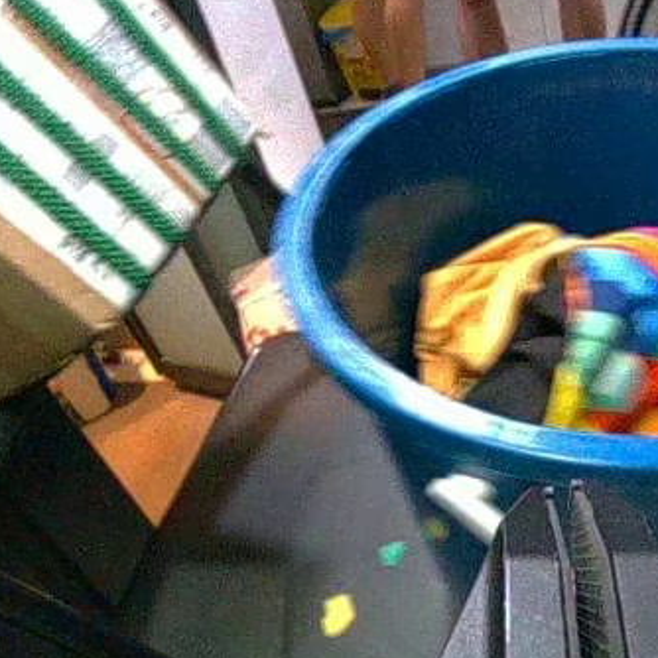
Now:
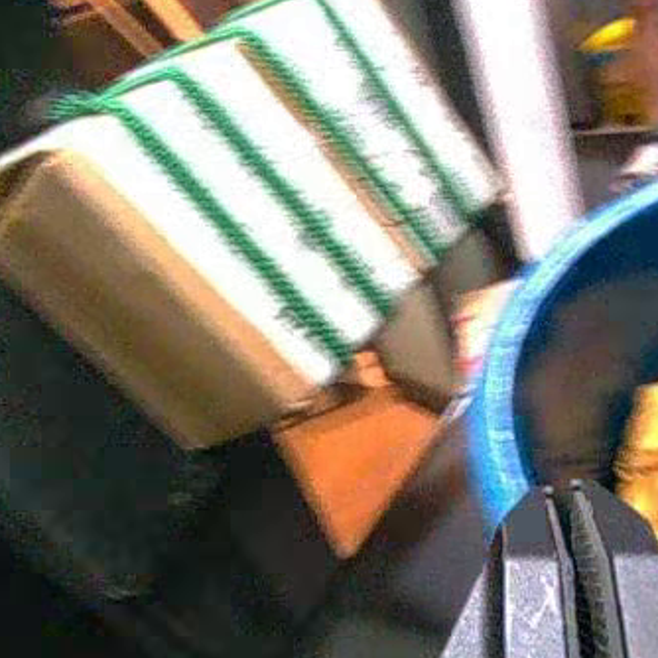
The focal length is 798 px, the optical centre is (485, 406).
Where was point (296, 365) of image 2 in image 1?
[94, 287]
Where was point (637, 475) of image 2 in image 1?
[433, 352]
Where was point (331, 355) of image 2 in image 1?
[126, 278]
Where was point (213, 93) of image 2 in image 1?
out of view
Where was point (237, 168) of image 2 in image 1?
out of view
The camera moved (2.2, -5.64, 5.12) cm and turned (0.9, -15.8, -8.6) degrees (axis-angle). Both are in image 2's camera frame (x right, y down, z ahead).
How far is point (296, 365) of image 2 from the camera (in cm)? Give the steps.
In image 1: (94, 287)
Lens distortion: small
With the camera's turn undone = (94, 287) rotated by (-0.9, 15.8, 8.6) degrees = (358, 273)
Parallax in y = 273 - 365 = -92 px
Pixels from centre = 273 - 406 = -133 px
Depth = (focal length * move down - pixels from centre * move ahead) / parallax = (798 * (-5.64) - (-133) * 5.12) / (-92) = (-4500.72 - (-680.96)) / (-92) = -3819.76 / (-92) = 41.5 cm
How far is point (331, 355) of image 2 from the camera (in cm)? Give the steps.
In image 1: (126, 278)
Lens distortion: small
With the camera's turn undone = (126, 278) rotated by (-0.9, 15.8, 8.6) degrees = (387, 268)
Parallax in y = 268 - 355 = -87 px
Pixels from centre = 268 - 406 = -138 px
Depth = (focal length * move down - pixels from centre * move ahead) / parallax = (798 * (-5.64) - (-138) * 5.12) / (-87) = (-4500.72 - (-706.56)) / (-87) = -3794.16 / (-87) = 43.6 cm
